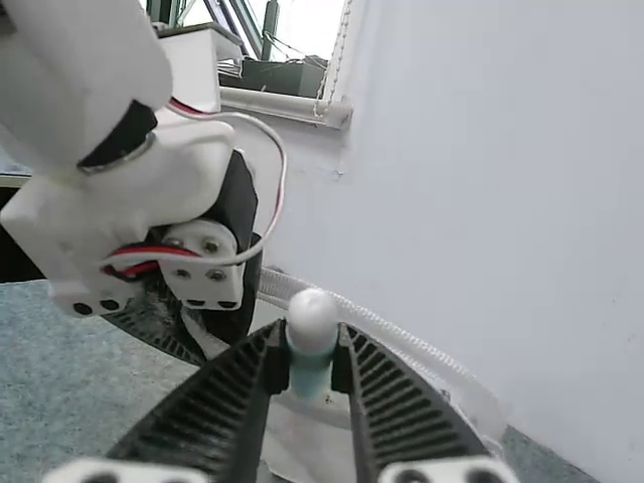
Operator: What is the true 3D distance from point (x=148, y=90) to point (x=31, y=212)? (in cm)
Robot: 4.8 centimetres
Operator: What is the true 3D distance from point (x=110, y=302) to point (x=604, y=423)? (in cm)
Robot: 39.5 centimetres
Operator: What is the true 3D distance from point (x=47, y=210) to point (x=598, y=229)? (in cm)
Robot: 38.7 centimetres
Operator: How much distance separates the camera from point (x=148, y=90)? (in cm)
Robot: 11.0 centimetres
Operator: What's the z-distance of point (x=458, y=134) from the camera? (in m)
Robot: 0.457 metres
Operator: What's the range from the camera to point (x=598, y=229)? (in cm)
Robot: 37.3 centimetres
